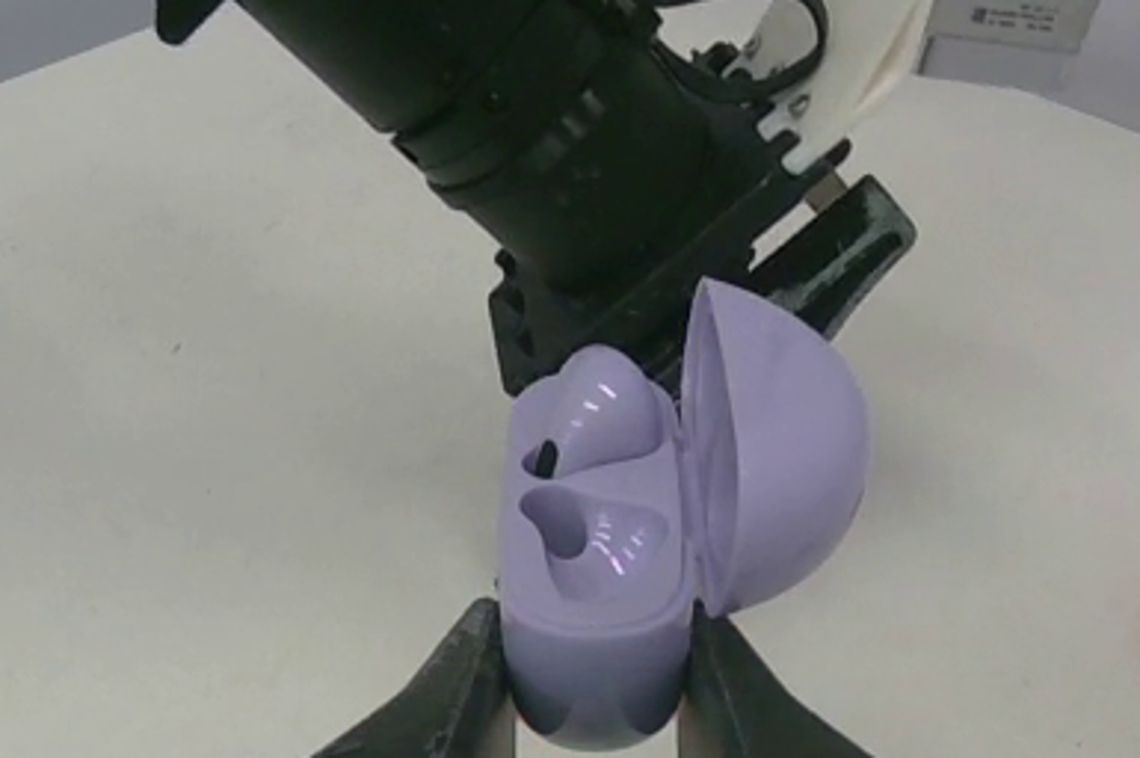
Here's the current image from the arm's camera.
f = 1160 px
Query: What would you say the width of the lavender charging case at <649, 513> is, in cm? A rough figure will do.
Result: 5 centimetres
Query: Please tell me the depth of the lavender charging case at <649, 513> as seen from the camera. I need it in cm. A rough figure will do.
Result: 12 centimetres
